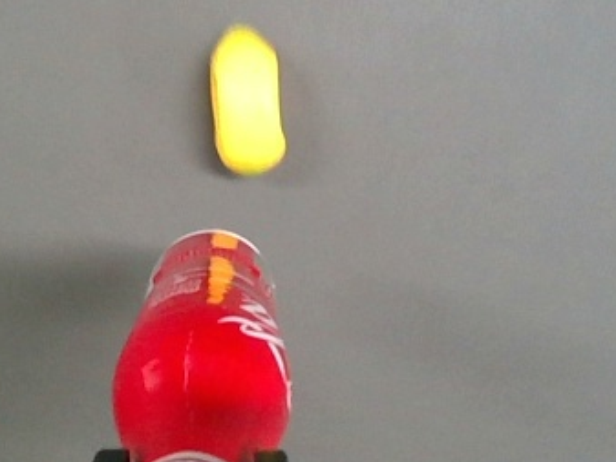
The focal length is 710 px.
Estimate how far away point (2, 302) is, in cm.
47.3
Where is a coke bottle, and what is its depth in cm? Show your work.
Location: (203, 377)
Edge pixels: (119, 432), (282, 432)
Size in pixels = 282 − 119 = 163 px
True size ≈ 3.8 cm
Depth = focal length × true size / size in pixels = 710 × 3.8 / 163 = 16.6 cm
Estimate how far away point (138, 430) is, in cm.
15.7
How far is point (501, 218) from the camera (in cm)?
47.9
